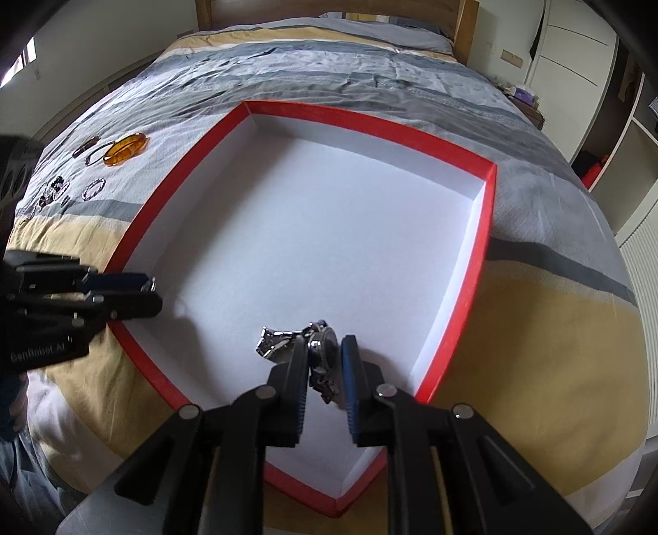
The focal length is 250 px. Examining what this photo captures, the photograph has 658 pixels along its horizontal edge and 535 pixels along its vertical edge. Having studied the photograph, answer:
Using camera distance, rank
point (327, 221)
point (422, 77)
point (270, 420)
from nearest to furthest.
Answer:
point (270, 420), point (327, 221), point (422, 77)

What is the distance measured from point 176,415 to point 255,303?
0.285ft

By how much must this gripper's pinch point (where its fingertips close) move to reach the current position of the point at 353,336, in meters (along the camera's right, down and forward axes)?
(0.012, -0.009, -0.013)

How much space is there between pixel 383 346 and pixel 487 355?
0.063m

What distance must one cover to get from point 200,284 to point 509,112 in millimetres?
682

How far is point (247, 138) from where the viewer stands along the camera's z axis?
8.11 inches

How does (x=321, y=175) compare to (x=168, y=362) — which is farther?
(x=321, y=175)

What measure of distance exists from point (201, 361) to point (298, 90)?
1.266ft

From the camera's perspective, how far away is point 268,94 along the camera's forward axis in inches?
12.17

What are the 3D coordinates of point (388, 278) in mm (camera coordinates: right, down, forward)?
(37, 1, 145)

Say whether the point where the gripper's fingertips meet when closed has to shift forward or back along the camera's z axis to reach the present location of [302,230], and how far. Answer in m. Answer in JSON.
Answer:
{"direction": "forward", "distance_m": 0.035}

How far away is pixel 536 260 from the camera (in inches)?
5.69

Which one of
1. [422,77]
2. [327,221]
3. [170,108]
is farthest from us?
[422,77]

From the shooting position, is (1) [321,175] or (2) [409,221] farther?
(1) [321,175]

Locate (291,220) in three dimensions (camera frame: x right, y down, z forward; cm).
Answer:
(-2.3, -3.8, 16.8)

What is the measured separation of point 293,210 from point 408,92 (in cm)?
36.4

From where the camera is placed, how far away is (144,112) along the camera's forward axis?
32.5cm

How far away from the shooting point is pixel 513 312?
128 millimetres

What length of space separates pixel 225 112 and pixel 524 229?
379 mm

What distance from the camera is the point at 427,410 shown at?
0.071 metres

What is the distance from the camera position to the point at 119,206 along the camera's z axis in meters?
0.184

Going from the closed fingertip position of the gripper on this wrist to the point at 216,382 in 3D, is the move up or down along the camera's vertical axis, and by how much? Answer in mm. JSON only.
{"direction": "down", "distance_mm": 21}

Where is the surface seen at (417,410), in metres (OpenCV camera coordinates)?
(0.029, 0.042, 0.067)

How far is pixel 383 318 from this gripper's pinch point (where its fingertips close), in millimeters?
34

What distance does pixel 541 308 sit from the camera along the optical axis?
127mm

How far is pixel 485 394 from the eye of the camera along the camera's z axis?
10.6 cm

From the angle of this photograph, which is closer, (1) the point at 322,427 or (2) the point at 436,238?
(1) the point at 322,427
